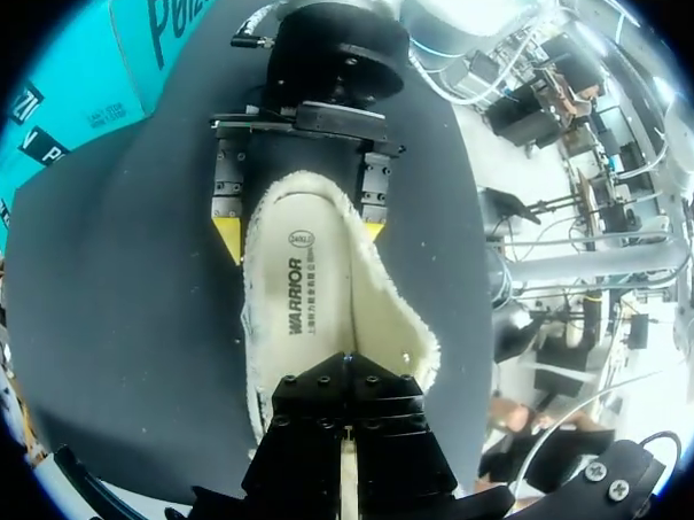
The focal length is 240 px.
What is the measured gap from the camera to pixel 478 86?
48.78 inches

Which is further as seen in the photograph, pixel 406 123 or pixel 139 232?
pixel 406 123

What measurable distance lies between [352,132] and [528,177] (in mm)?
2384

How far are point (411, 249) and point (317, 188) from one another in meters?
0.110

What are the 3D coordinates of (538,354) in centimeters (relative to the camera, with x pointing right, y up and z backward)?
(147.4, -70.6, -132.3)

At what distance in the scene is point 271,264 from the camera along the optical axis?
0.154 metres

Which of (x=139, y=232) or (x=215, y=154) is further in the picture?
(x=215, y=154)

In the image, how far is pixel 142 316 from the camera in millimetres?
136

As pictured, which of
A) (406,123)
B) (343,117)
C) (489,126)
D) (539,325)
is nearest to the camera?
(343,117)

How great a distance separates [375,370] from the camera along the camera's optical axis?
0.296 feet

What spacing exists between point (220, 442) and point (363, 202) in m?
0.228

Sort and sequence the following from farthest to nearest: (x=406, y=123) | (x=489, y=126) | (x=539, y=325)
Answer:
(x=489, y=126) → (x=539, y=325) → (x=406, y=123)

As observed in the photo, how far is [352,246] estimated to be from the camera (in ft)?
0.526

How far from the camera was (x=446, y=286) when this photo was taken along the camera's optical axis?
23.4 cm

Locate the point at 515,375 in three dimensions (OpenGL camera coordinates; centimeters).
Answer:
(127.3, -85.9, -134.3)

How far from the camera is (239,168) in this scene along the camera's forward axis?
0.135 meters

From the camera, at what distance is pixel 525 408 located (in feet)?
2.392

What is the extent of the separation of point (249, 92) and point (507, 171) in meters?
2.009

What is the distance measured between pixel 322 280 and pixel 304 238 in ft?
0.102

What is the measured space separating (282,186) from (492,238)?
0.993 metres

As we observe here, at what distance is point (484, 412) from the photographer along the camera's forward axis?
9.58 inches

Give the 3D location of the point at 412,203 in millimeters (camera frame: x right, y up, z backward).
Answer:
(65, 56, -230)
